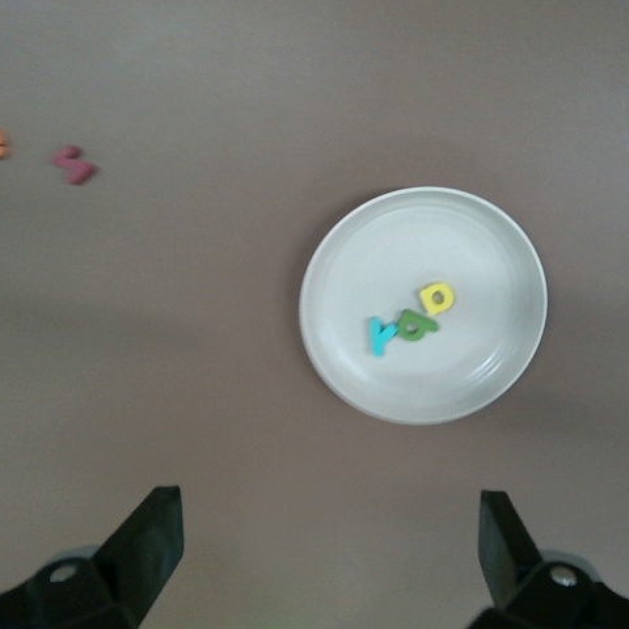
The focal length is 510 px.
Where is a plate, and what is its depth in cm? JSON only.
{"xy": [413, 239], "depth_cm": 41.0}
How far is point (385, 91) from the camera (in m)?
0.382
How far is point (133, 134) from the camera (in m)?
0.389
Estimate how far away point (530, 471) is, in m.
0.481
